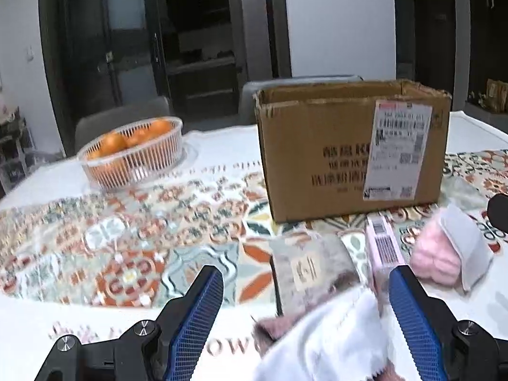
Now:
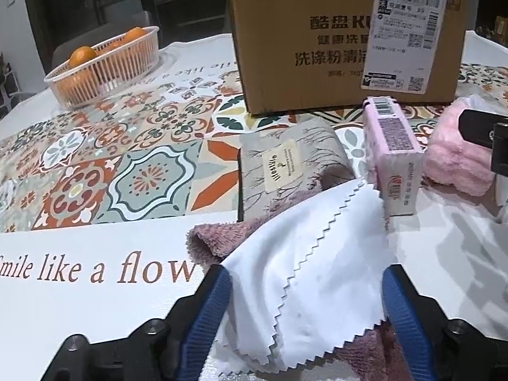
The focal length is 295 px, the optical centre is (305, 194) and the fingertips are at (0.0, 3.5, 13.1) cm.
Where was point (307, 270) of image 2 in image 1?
[331, 345]
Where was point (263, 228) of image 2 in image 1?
[302, 320]
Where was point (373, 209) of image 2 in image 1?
[372, 305]
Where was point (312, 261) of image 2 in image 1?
[334, 340]
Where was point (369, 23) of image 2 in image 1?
[369, 149]
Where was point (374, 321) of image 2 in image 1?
[373, 373]
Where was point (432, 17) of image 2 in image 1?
[419, 138]
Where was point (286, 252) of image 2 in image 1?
[318, 335]
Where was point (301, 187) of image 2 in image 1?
[323, 290]
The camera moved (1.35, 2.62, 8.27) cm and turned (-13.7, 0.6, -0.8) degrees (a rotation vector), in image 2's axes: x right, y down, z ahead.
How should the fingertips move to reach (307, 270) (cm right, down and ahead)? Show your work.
Match in image 1: (331, 345)
Lens distortion: too large to triangulate
Depth ≈ 12.0 cm
Right of the camera = (x - centre x) × depth / focal length = (307 - 305) × 12.0 / 295 = 0.1 cm
Down from the camera = (y - centre y) × depth / focal length = (270 - 194) × 12.0 / 295 = 3.1 cm
From the fingertips = (right, down, depth) - fingertips = (0.1, 3.1, 12.0) - (0.0, 3.5, 13.1) = (0.1, -0.4, -1.1) cm
Between the fingers? yes
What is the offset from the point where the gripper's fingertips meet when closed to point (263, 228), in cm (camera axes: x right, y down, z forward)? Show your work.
Match in image 1: (302, 320)
Lens distortion: small
With the camera's turn undone = (302, 320) rotated by (13.7, -0.6, 0.8) degrees = (298, 243)
Parallax in x = 298 - 263 = 35 px
Pixels from centre = 298 - 305 = -7 px
Depth = (focal length × move right - pixels from centre × move ahead) / parallax = (295 × 1.35 - (-7) × 8.27) / 35 = (398.25 - (-57.89)) / 35 = 456.14 / 35 = 13.0 cm
Right of the camera = (x - centre x) × depth / focal length = (263 - 305) × 13.0 / 295 = -1.9 cm
Down from the camera = (y - centre y) × depth / focal length = (228 - 194) × 13.0 / 295 = 1.5 cm
From the fingertips = (right, down, depth) - fingertips = (-1.9, 1.5, 13.0) - (0.0, 3.5, 13.1) = (-1.9, -2.0, -0.1) cm
Between the fingers? no
